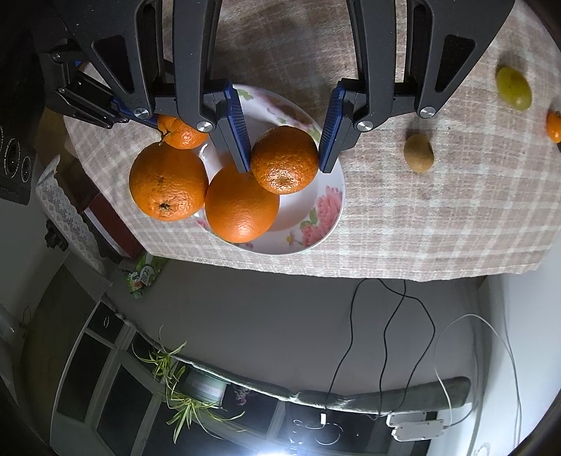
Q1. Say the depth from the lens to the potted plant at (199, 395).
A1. 453 mm.

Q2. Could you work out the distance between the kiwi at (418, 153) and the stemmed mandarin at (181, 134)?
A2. roughly 156 mm

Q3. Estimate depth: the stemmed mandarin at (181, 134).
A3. Somewhere near 107 mm.

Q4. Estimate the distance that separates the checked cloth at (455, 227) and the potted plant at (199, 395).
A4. ~730 mm

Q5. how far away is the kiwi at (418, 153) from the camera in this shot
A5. Maybe 126 mm.

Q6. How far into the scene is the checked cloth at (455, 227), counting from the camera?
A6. Around 176 mm.

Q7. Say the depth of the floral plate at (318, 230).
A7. Estimated at 197 mm.

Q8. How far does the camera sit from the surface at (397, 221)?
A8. I'd estimate 198 mm.

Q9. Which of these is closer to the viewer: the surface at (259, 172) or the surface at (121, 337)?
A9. The surface at (259, 172) is the nearer one.

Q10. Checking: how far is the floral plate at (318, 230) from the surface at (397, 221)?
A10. My estimate is 84 mm.

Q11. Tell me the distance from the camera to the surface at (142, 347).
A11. Somewhere near 1362 mm.

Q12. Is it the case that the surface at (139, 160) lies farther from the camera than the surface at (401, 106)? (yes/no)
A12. yes

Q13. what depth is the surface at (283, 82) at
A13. Approximately 137 mm.

